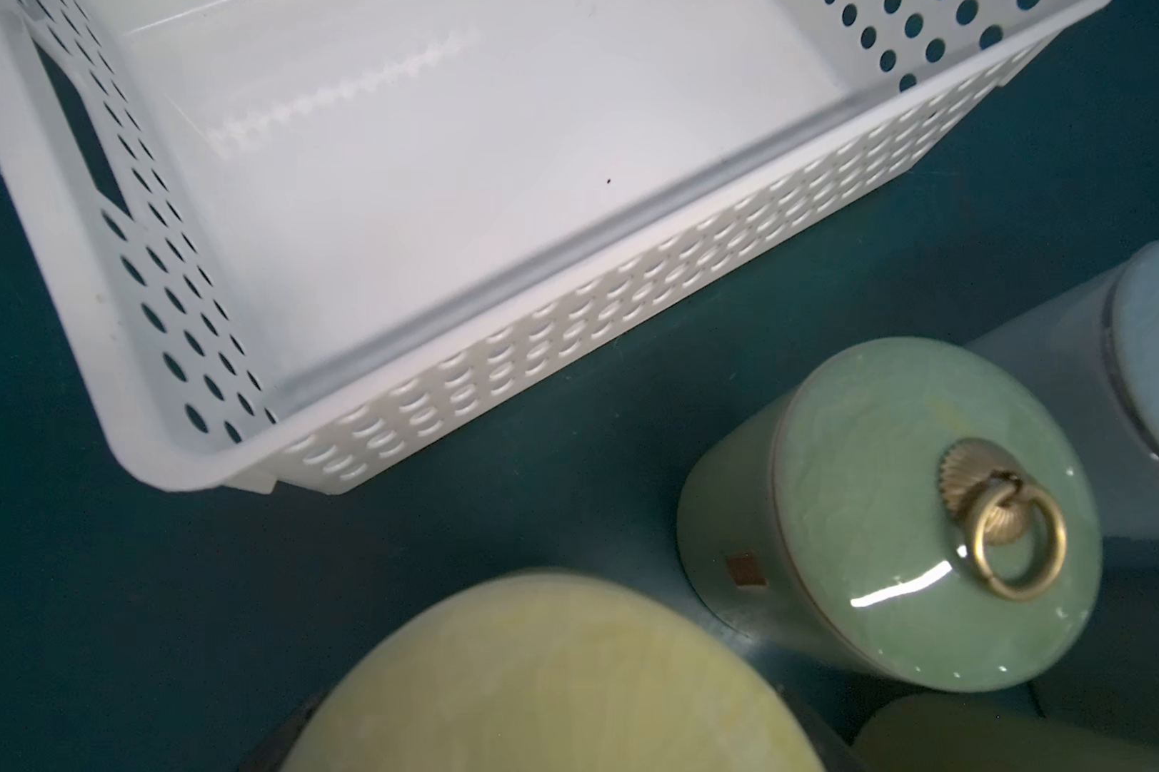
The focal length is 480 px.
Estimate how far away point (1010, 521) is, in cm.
10.1
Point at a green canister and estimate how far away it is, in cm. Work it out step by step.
Position in the image: (887, 530)
Endpoints: (860, 670), (935, 341)
Apparent size = √((935 − 860)² + (670 − 341)²) = 337 px
Actual size ≈ 7.6 cm
Distance = focal length × actual size / apparent size = 480 × 7.6 / 337 = 10.8 cm
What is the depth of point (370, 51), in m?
0.23
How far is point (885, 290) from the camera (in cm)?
22.0
